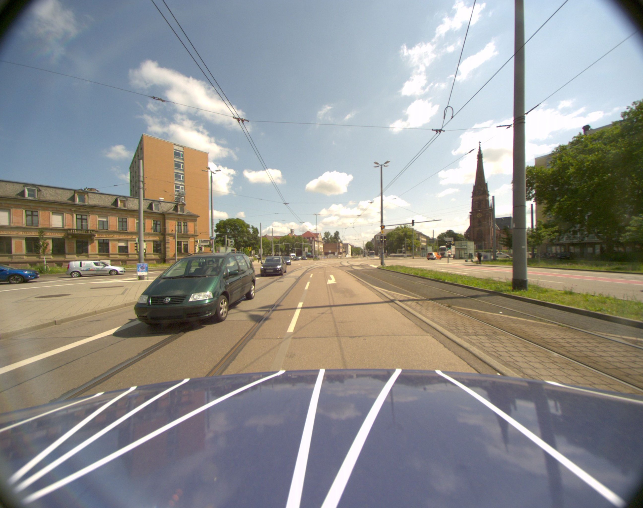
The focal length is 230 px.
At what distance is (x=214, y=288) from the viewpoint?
5326 millimetres

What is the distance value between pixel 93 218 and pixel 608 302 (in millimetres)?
59364

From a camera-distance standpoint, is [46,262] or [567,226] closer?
[46,262]

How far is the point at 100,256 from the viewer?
40308 millimetres

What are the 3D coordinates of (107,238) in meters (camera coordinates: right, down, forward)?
(-38.98, -3.24, 40.94)

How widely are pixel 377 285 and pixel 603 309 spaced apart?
25.7 ft

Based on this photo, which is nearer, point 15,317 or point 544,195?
point 15,317

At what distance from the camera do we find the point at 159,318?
15.0 ft

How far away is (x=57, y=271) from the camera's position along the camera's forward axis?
30.0m

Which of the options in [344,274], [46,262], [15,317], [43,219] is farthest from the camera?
[43,219]

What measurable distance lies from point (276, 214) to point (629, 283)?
24932 mm

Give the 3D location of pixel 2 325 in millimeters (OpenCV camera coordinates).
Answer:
(-8189, 1763, 5765)

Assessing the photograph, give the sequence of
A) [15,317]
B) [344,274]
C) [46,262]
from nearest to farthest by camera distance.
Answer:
1. [15,317]
2. [344,274]
3. [46,262]

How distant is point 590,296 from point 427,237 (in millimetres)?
66465

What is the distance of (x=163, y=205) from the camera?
48.5 metres

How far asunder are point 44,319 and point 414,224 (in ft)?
104

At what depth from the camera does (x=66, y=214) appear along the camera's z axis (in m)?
37.5

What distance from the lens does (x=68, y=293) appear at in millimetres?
10851

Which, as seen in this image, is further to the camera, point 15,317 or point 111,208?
point 111,208

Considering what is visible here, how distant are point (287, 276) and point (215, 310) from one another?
44.0 feet

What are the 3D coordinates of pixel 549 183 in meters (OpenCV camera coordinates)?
(36.30, -11.60, 36.15)

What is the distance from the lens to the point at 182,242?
48703 mm

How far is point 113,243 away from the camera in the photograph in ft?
136
